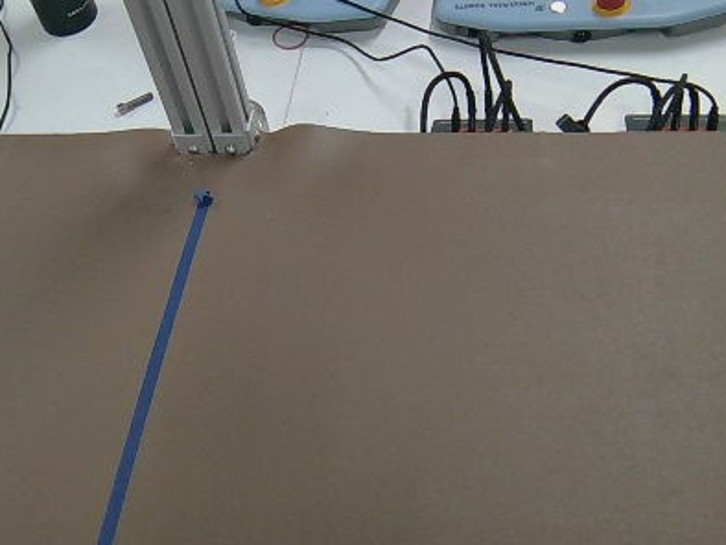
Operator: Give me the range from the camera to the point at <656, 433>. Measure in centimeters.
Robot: 52.6 centimeters
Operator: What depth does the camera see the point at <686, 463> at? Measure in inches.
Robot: 20.2 inches
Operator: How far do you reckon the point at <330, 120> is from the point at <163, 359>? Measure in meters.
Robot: 0.370 meters
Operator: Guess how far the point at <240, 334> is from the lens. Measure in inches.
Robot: 23.8 inches
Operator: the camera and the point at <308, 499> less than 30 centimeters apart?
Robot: no
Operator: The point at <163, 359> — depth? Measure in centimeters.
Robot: 59.8 centimeters
